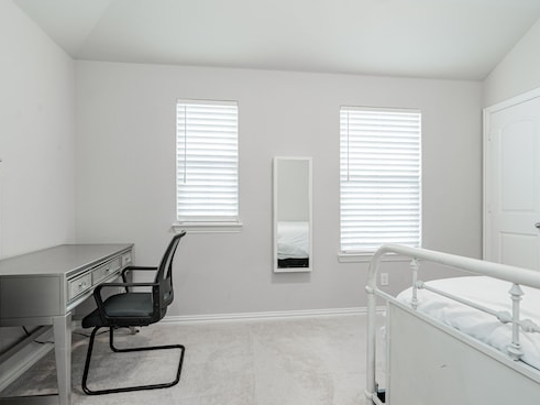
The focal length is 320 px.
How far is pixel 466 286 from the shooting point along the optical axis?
1.26m

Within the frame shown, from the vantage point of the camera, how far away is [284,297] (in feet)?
10.3

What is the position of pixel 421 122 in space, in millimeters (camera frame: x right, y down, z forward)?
(1569, -824, 3384)

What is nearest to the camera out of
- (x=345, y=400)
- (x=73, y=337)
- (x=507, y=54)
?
(x=345, y=400)

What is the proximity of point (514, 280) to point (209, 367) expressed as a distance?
76.9 inches

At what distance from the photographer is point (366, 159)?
3.31m

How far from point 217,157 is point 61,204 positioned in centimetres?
137

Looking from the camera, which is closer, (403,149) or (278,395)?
(278,395)

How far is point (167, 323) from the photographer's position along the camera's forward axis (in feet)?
9.73

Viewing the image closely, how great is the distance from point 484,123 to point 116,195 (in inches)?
148

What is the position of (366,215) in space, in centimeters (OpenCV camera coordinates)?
(98, 13, 331)

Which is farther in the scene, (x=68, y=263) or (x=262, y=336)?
(x=262, y=336)

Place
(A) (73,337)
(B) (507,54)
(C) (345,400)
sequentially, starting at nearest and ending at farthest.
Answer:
(C) (345,400) < (A) (73,337) < (B) (507,54)

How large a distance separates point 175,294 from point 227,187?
3.63ft

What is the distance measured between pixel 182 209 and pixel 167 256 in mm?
1072

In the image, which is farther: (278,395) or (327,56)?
(327,56)

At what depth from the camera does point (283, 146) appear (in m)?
3.15

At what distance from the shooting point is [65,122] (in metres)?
2.77

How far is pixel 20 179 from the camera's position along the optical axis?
2195mm

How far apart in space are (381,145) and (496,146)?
115cm

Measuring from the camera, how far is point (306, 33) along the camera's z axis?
2802 millimetres

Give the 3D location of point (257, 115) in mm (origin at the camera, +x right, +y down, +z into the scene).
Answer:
(-118, -836, 3117)

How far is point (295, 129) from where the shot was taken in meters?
3.17
